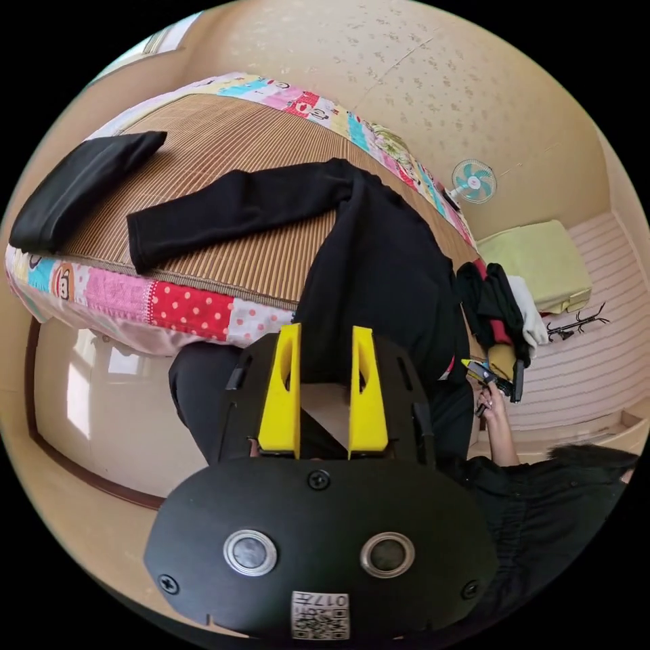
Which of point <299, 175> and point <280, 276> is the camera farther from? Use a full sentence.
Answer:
Measured from the camera, the farther of point <299, 175> and point <280, 276> is point <299, 175>.
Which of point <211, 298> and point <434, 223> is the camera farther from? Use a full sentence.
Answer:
Measured from the camera, the farther of point <211, 298> and point <434, 223> is point <434, 223>.
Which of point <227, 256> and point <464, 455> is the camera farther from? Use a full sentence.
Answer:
Measured from the camera, the farther of point <227, 256> and point <464, 455> is point <464, 455>.
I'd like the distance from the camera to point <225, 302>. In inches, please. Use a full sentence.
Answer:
Seen from the camera, point <225, 302> lies at a depth of 9.5 inches.
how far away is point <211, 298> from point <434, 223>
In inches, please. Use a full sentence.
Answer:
In the real scene, point <434, 223> and point <211, 298> are separated by 40.8 inches, point to point.
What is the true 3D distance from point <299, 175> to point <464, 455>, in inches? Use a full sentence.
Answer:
The distance separating point <299, 175> and point <464, 455> is roughly 36.2 inches.
